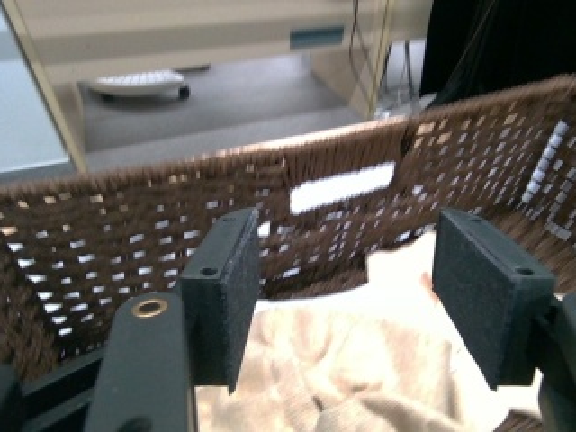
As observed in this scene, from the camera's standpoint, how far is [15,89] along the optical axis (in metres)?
1.20

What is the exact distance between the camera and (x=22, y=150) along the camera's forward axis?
52.25 inches

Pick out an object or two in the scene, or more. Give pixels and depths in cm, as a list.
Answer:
- beige cloth [330, 373]: 18.4 cm

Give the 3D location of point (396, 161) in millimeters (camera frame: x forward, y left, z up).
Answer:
(254, -72, 36)

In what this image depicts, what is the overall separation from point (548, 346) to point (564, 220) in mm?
304

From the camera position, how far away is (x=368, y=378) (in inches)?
7.18

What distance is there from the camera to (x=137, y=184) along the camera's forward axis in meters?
0.19

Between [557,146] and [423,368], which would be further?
[557,146]

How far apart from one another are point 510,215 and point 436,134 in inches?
5.40

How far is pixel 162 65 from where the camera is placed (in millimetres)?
1343

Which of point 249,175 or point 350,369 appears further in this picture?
point 249,175

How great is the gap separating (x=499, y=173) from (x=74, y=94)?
181.4 centimetres

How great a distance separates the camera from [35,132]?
1306mm

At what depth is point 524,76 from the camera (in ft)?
4.36

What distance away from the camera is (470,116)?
25.8 centimetres

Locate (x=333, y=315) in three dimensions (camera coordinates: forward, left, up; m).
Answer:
(0.207, -0.025, -0.053)

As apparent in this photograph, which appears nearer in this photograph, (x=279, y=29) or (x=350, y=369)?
(x=350, y=369)

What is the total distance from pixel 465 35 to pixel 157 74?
127.8 cm
